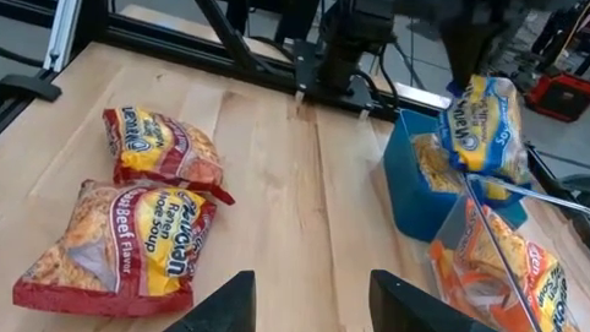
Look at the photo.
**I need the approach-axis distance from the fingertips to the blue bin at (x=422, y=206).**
0.297 metres.

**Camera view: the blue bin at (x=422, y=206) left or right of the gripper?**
Right.

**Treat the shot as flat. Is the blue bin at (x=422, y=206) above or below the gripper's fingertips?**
Above.

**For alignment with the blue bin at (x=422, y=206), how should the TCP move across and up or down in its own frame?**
Right 0.137 metres; down 0.080 metres.

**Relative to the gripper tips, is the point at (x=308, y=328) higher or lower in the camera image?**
Lower.

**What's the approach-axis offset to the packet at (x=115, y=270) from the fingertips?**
0.140 metres.

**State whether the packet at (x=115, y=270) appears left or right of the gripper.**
Left.

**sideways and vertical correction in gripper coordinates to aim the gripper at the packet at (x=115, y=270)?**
Left 0.122 metres; down 0.071 metres.

